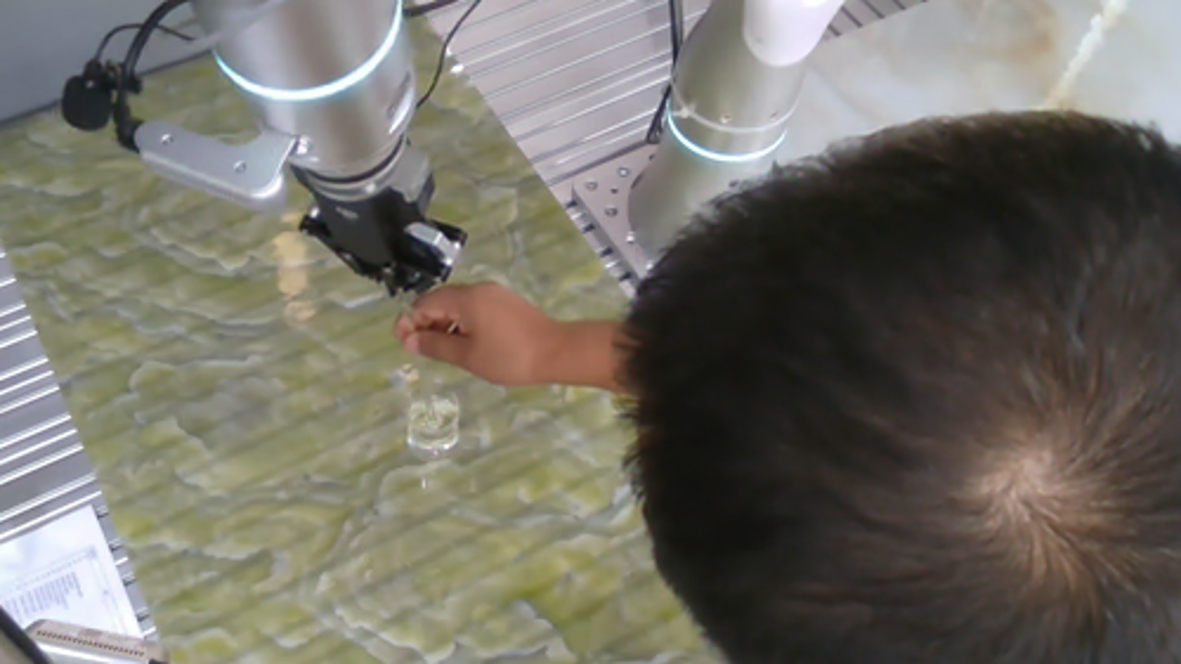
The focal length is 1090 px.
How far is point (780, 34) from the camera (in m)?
0.969
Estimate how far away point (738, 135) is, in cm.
108.6
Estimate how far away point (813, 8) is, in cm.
95.4
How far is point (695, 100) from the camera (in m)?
1.075
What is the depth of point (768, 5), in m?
0.931
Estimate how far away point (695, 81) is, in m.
1.061
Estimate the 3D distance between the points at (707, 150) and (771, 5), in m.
0.199
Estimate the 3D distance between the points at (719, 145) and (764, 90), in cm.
8.0
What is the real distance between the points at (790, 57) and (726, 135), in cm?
10.5
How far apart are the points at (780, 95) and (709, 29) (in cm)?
9.8
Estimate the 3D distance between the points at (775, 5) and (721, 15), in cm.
6.8
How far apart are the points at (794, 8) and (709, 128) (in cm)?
16.7
